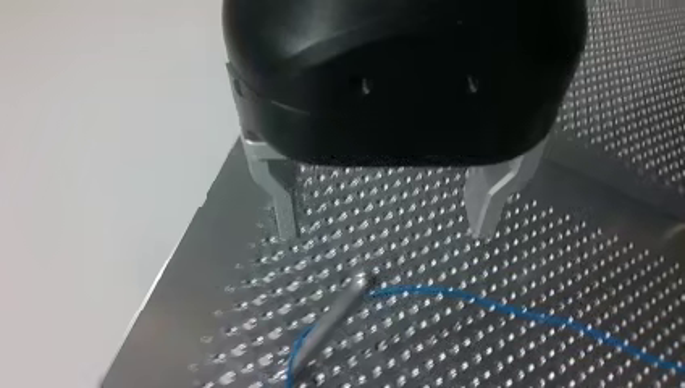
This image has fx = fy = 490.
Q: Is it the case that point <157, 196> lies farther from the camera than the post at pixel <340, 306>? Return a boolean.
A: true
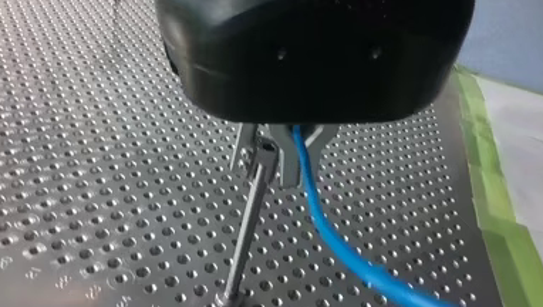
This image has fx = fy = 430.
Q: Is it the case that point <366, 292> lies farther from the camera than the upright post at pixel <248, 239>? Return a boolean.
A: true
